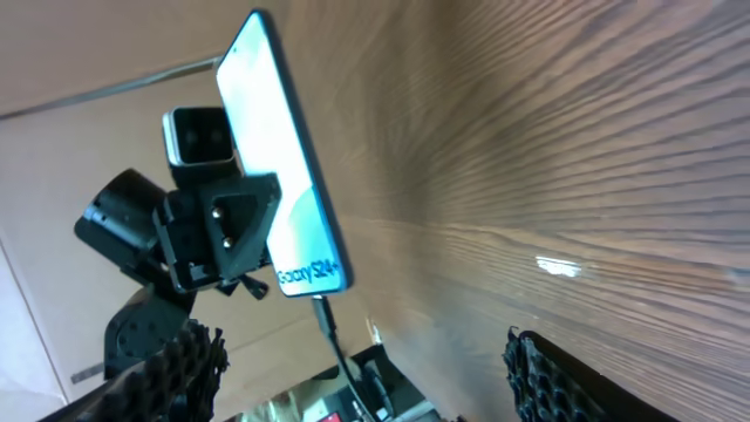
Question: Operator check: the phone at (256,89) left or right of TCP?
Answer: Left

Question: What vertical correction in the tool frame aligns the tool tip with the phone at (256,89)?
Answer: Up: 0.043 meters

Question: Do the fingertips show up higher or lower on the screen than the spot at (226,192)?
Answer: Lower

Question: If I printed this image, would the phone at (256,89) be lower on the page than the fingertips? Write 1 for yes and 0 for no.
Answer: 0

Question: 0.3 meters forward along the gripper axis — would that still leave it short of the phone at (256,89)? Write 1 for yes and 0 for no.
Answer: 0

